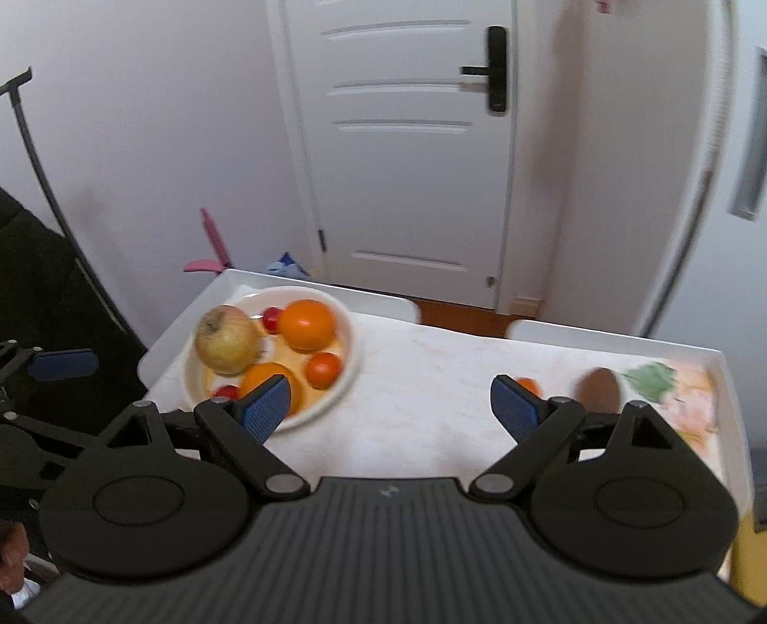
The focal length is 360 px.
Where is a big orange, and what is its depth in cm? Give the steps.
Position in the image: (307, 323)
Endpoints: (278, 325), (334, 325)
Size in pixels = 334 − 278 = 56 px
True size ≈ 6.0 cm
Distance from the camera = focal length × true size / size in pixels = 360 × 6.0 / 56 = 38.6 cm
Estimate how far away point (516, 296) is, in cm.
139.0
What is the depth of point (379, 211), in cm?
133.7
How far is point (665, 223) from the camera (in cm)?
31.7
